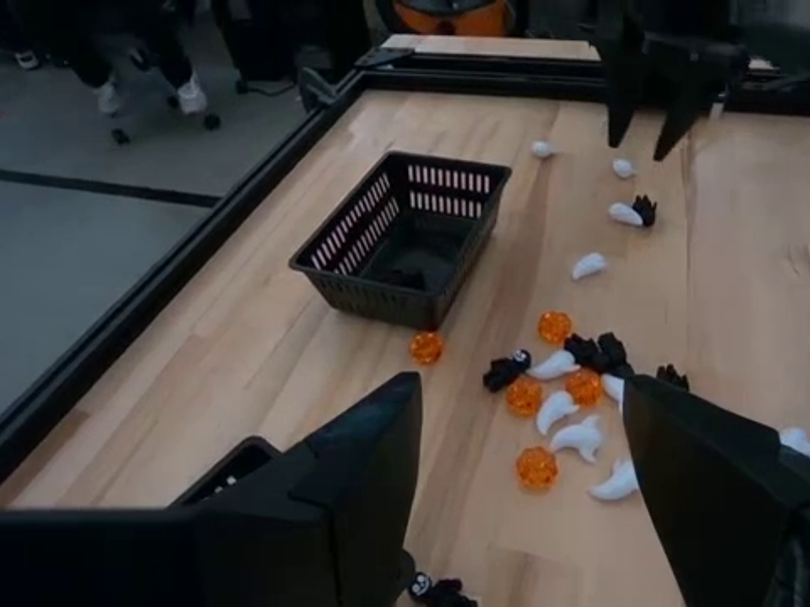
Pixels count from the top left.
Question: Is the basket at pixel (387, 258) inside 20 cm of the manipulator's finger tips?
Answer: Nope.

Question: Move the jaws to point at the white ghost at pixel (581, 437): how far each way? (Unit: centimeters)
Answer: 4.4 cm right and 12.3 cm down to line up with the white ghost at pixel (581, 437).

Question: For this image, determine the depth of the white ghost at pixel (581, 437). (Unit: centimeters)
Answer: Depth: 31.8 cm.

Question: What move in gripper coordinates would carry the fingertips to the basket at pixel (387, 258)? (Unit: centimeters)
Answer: In the gripper's own frame, the offset from the fingertips to the basket at pixel (387, 258) is 9.3 cm left, 6.0 cm down and 34.1 cm forward.

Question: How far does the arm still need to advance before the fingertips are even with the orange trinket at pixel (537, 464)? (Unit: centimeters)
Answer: Approximately 16.4 cm.

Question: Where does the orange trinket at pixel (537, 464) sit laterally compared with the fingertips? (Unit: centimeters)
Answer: Looks like 1.8 cm right.

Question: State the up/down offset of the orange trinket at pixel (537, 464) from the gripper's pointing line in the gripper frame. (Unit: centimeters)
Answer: Looks like 13.3 cm down.

